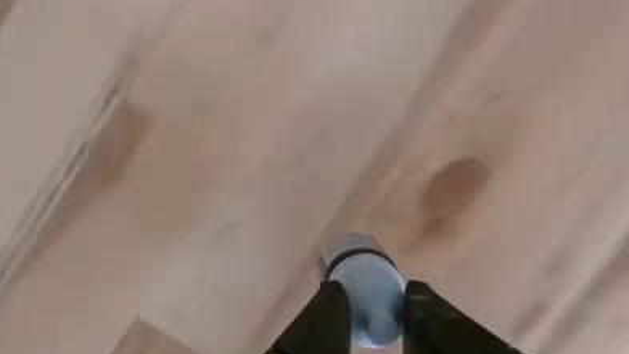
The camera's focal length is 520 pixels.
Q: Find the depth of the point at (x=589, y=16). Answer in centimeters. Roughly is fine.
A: about 18 centimeters
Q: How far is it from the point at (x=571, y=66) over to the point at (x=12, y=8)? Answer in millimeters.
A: about 193 millimeters
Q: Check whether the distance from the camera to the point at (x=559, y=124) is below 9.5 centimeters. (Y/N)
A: N
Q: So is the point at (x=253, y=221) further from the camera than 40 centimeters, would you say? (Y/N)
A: N
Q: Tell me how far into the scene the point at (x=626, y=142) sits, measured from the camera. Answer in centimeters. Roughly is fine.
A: about 19 centimeters
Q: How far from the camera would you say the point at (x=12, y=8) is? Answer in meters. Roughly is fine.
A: about 0.18 meters
